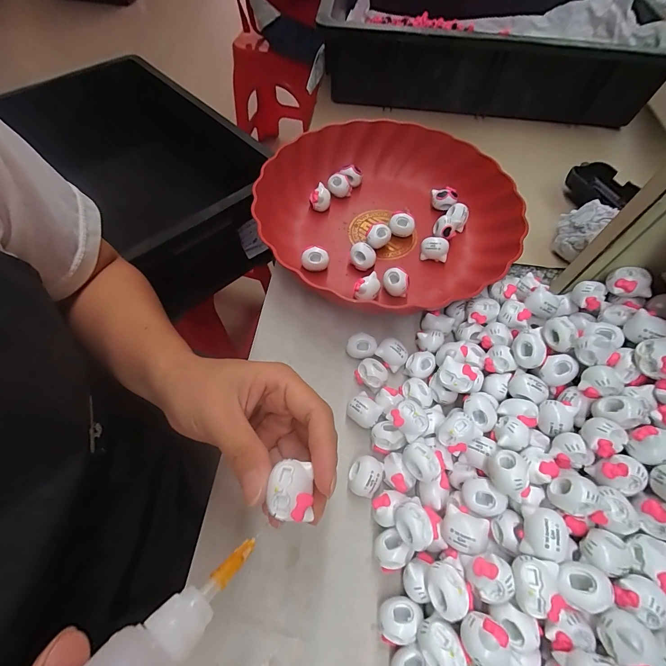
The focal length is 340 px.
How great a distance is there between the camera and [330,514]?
0.229 m

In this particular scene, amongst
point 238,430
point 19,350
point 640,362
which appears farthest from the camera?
point 640,362

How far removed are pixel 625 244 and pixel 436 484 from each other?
0.213 metres

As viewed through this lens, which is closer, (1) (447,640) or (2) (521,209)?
(1) (447,640)

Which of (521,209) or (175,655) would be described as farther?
(521,209)

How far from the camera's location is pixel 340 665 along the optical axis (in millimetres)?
192

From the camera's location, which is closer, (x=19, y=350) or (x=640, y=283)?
(x=19, y=350)

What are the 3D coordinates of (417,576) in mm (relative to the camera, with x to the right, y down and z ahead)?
(49, 141, 194)

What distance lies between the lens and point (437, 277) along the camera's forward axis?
33.4 cm

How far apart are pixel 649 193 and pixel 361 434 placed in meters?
0.245

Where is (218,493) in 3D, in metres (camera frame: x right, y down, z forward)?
(-0.077, 0.108, 0.226)

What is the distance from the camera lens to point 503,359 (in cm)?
25.4

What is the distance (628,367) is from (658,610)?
13.5cm

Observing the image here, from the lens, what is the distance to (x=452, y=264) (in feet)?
1.133

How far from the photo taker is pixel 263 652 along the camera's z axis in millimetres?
193

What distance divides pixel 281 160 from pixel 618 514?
377 millimetres

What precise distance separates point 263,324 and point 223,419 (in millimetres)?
133

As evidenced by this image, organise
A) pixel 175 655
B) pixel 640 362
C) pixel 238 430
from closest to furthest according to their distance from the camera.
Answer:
pixel 175 655 → pixel 238 430 → pixel 640 362

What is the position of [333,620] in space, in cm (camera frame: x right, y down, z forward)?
(0.0, 17.2, 20.1)

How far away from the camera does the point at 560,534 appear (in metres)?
0.178

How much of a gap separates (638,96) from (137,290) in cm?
63.3

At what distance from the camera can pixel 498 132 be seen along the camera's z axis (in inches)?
19.18

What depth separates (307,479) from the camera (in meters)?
0.155
